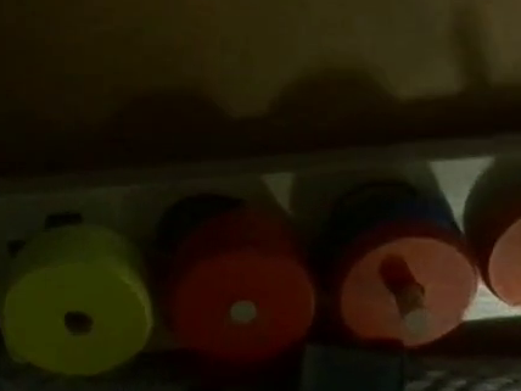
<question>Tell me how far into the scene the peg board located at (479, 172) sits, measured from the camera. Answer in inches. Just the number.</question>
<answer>9.0</answer>
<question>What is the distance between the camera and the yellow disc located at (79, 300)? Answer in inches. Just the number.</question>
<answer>8.5</answer>
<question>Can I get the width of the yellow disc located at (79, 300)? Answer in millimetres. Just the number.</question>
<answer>35</answer>
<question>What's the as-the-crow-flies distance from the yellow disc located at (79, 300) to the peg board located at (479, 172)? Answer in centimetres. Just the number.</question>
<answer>10.5</answer>
